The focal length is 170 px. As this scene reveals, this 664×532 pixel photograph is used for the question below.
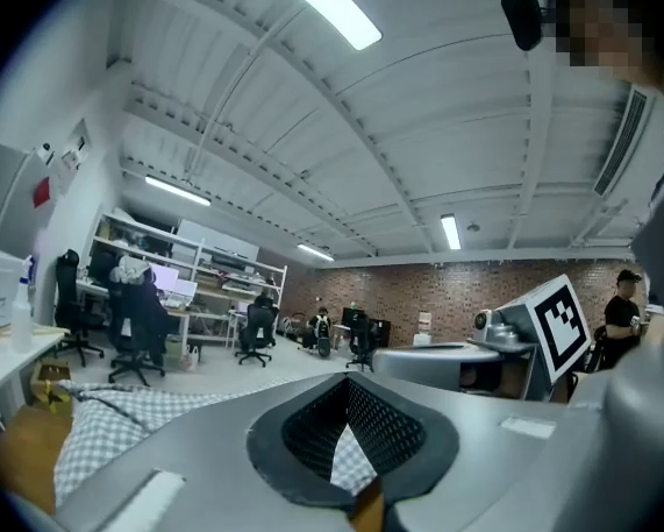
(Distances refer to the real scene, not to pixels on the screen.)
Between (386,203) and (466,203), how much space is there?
1231 millimetres

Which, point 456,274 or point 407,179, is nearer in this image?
point 407,179

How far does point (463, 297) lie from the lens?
9.734 feet

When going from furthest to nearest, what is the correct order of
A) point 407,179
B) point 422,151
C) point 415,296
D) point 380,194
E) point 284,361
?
1. point 415,296
2. point 284,361
3. point 380,194
4. point 407,179
5. point 422,151

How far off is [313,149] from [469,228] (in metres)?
2.409

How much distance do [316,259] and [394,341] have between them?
3.433 m

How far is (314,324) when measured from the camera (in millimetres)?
3845

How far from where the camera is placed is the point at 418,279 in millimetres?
3730

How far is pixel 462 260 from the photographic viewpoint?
3.110 meters

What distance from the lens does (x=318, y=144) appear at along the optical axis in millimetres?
1846

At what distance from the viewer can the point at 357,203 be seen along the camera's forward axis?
283.8 cm

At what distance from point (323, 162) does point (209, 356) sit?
330.3 cm

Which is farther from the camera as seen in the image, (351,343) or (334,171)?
(351,343)

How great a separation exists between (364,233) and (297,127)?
260.9 centimetres

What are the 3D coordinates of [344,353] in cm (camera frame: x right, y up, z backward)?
(29.9, -209.0, -387.3)

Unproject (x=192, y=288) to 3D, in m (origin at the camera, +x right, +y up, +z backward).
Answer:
(-2.139, -0.301, -2.275)

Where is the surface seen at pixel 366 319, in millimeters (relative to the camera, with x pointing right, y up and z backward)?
(682, -1045, -3271)

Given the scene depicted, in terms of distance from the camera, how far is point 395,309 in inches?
151.96

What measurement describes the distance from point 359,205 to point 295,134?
1531mm

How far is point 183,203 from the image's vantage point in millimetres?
2948

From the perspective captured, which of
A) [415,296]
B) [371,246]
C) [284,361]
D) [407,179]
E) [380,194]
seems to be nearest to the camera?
[407,179]

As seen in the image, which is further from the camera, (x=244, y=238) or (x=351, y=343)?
(x=244, y=238)

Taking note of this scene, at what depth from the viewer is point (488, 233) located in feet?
8.499
